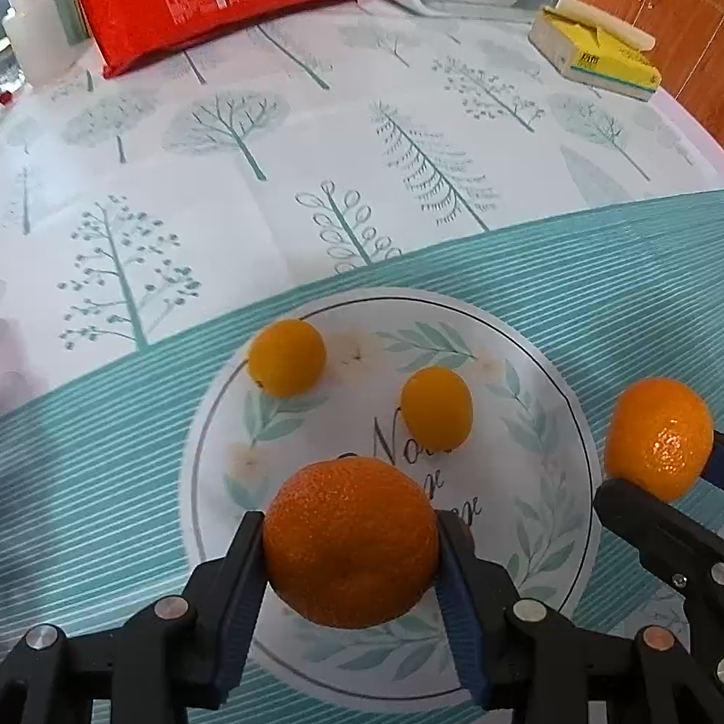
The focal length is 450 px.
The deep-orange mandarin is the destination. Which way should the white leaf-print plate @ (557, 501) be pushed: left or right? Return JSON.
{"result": "left"}
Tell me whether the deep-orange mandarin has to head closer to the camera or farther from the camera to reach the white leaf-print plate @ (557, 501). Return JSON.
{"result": "farther"}
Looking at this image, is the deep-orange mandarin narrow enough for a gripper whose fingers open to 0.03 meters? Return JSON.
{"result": false}
